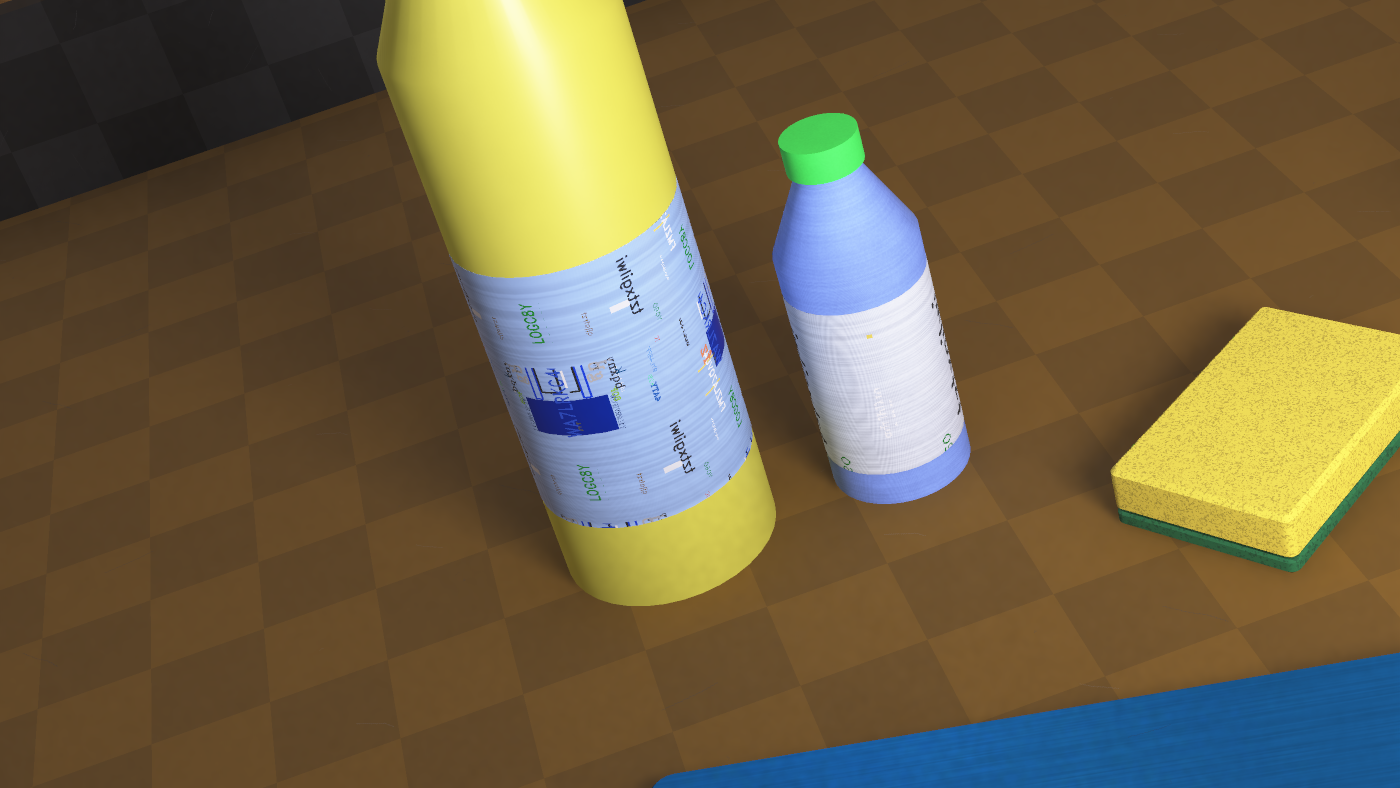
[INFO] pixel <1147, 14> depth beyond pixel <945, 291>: 171 millimeters
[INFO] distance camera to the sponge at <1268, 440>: 771 millimeters
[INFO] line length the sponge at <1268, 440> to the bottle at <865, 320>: 153 millimeters
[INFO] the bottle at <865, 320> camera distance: 791 millimeters
